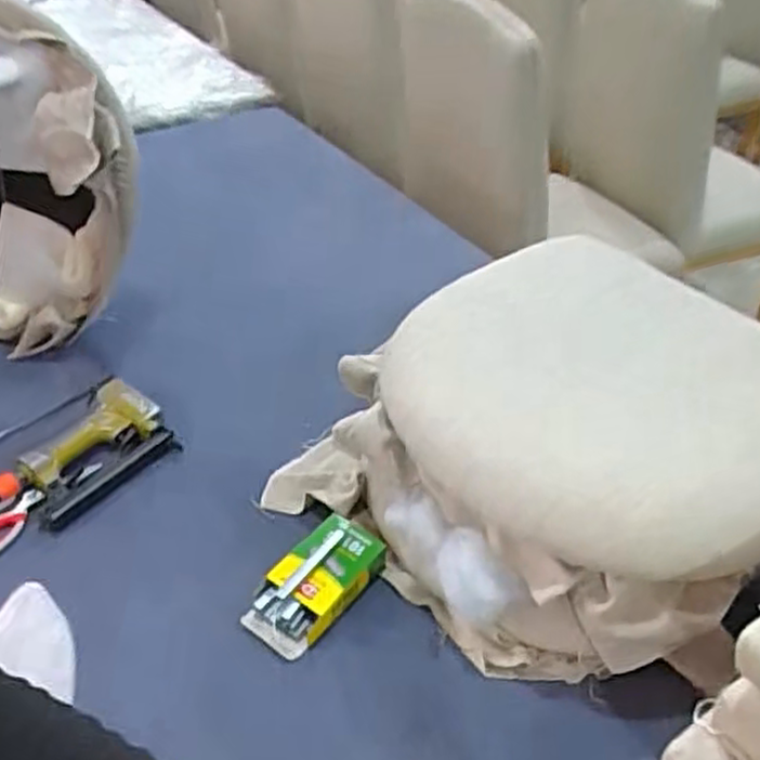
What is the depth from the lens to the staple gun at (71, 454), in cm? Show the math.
Opposite edges: (22, 486), (151, 399)
Real span across the line of sight: about 18.5 cm
Span in pixels = sqrt((151 - 22)^2 + (486 - 399)^2) = 156 px
Focal length: about 800 px
Depth = focal length * real span / span in pixels = 800 * 18.5 / 156 = 94.9 cm
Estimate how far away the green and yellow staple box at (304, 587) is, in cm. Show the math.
Opposite edges: (364, 528), (260, 640)
Real span across the line of sight: about 15.9 cm
Span in pixels = sqrt((364 - 260)^2 + (640 - 528)^2) = 153 px
Depth = focal length * real span / span in pixels = 800 * 15.9 / 153 = 83.1 cm
